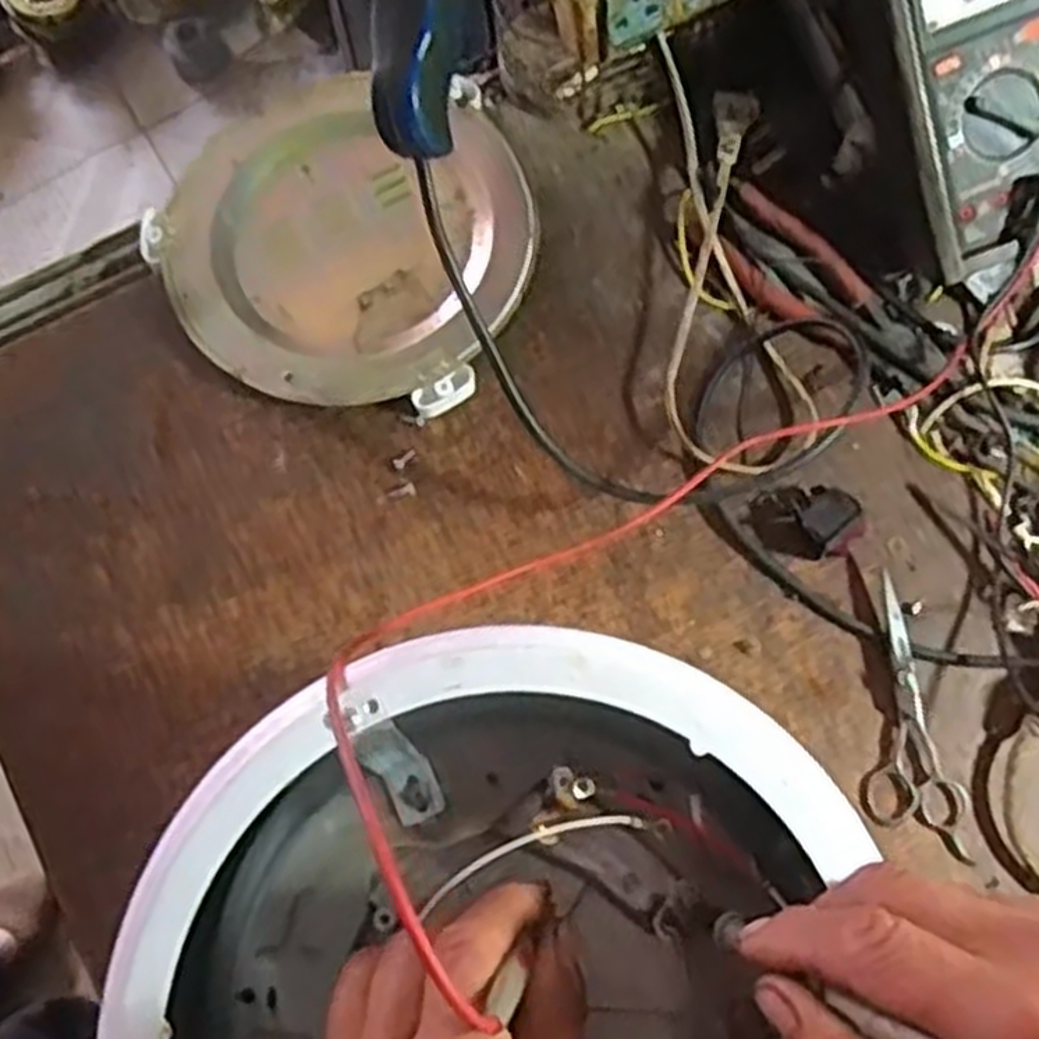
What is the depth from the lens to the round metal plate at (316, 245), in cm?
59.6
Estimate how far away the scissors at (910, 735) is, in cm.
52.6
